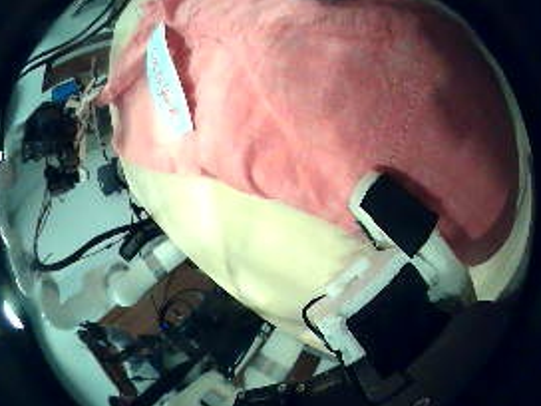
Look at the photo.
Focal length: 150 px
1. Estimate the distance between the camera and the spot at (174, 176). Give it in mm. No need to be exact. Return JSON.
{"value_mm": 193}
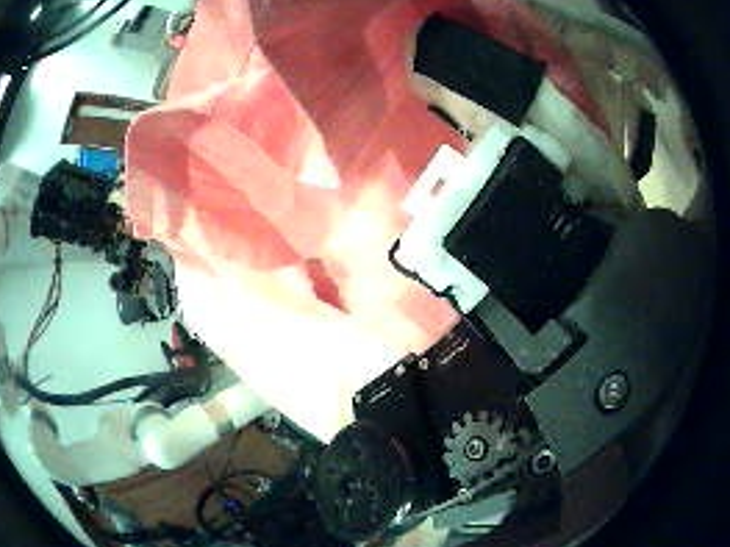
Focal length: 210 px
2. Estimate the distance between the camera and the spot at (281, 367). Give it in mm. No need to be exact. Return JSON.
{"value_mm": 339}
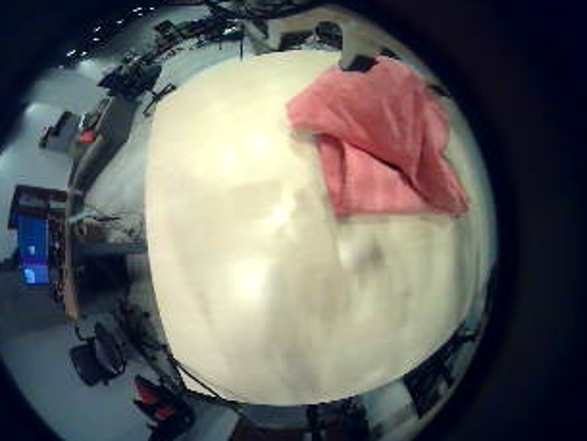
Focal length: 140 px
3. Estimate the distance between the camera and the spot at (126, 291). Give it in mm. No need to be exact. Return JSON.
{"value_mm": 695}
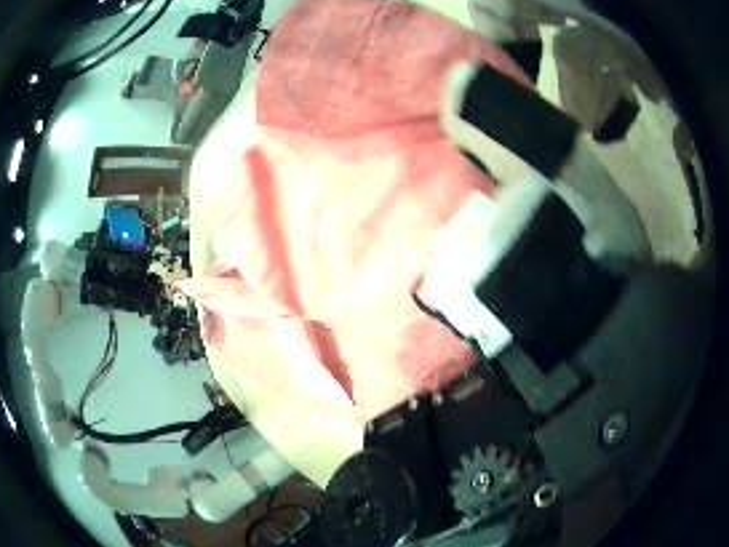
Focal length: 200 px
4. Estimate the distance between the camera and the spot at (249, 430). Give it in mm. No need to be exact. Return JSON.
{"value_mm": 1260}
